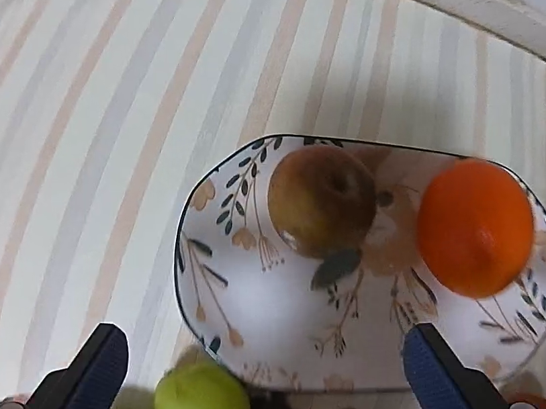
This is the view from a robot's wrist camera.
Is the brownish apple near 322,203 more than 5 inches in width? no
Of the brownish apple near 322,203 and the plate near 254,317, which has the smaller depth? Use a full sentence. Of the brownish apple near 322,203 and the plate near 254,317, the lower depth value goes to the brownish apple.
